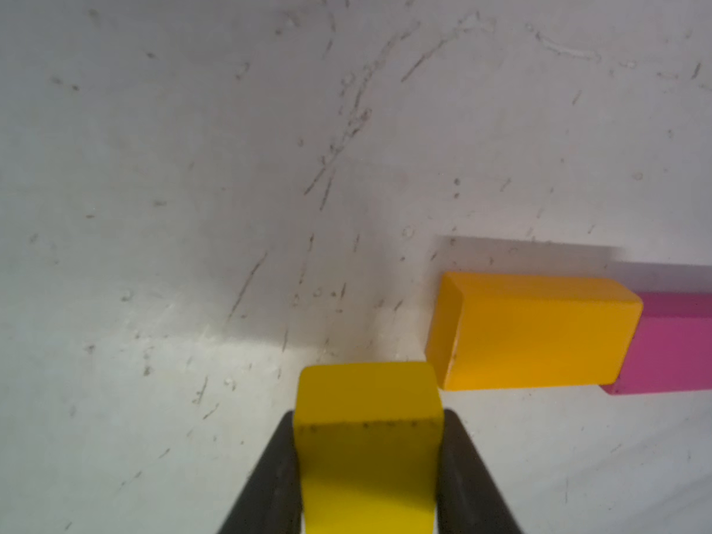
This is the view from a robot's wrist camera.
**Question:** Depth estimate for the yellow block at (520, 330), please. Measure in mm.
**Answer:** The yellow block at (520, 330) sits about 110 mm away.

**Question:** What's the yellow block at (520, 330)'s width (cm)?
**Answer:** I'd estimate 3.1 cm.

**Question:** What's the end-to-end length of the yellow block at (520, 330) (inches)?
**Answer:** Estimated 2.4 in.

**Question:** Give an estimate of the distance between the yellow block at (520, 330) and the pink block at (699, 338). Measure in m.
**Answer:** Roughly 0.069 m.

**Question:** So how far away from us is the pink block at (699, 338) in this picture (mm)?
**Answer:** 128 mm.

